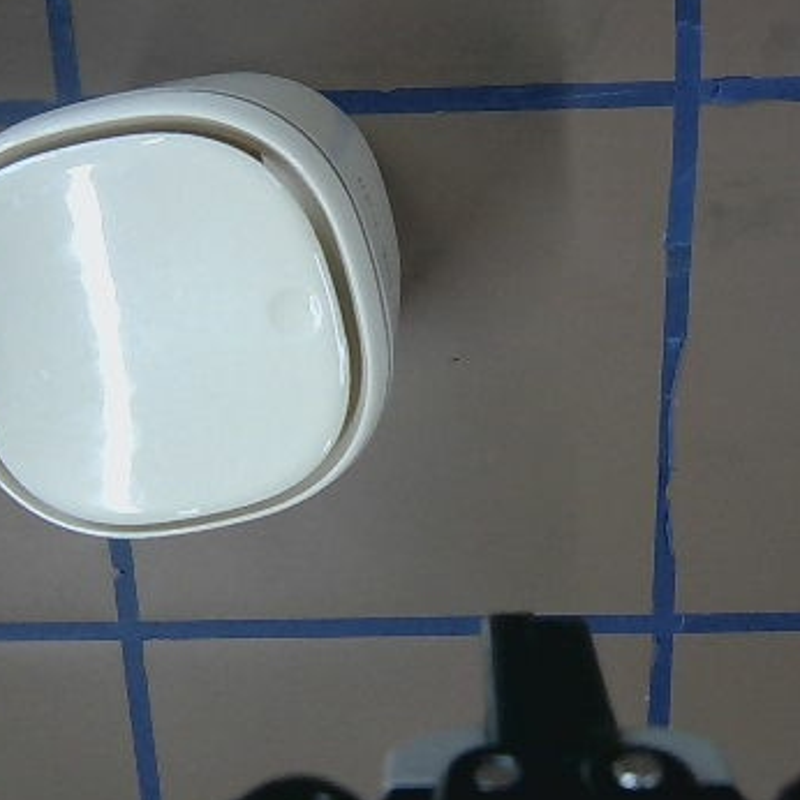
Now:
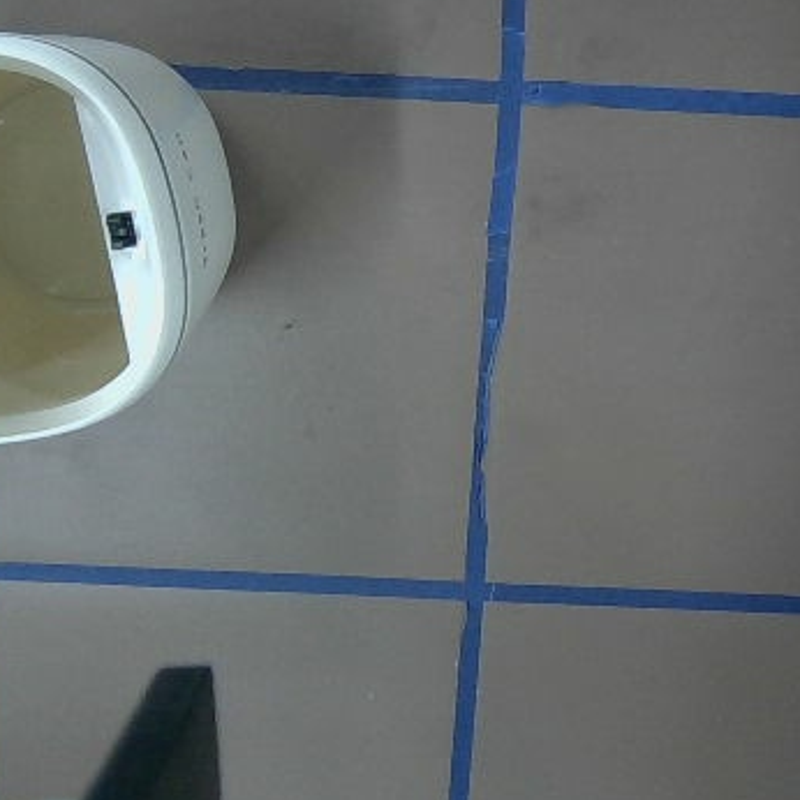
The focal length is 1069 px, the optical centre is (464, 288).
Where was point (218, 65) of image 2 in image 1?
[369, 88]
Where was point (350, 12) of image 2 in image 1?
[508, 19]
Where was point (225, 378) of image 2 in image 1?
[390, 418]
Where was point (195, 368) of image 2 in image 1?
hidden
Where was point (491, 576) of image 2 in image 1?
[680, 608]
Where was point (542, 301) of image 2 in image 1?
[727, 315]
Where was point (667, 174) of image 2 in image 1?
out of view
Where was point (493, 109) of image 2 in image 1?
[669, 113]
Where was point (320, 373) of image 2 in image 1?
[490, 406]
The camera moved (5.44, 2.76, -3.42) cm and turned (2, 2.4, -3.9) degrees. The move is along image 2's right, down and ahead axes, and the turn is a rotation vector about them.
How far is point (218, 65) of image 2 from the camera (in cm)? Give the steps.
In image 1: (369, 88)
Lens distortion: small
With the camera's turn undone = (369, 88) rotated by (-2, -2.4, 3.9) degrees = (337, 118)
Disparity in x = 337 - 218 = 119 px
Pixels from centre = 337 - 464 = -127 px
Depth = (focal length * move right - pixels from centre * move ahead) / disparity = (1069 * 5.44 - (-127) * (-3.42)) / 119 = (5815.36 - 434.34) / 119 = 5381.02 / 119 = 45.2 cm
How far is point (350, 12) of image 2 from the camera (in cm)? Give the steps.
In image 1: (508, 19)
Lens distortion: small
With the camera's turn undone = (508, 19) rotated by (-2, -2.4, 3.9) degrees = (480, 61)
Disparity in x = 480 - 350 = 130 px
Pixels from centre = 480 - 464 = 16 px
Depth = (focal length * move right - pixels from centre * move ahead) / disparity = (1069 * 5.44 - 16 * (-3.42)) / 130 = (5815.36 - (-54.72)) / 130 = 5870.08 / 130 = 45.2 cm
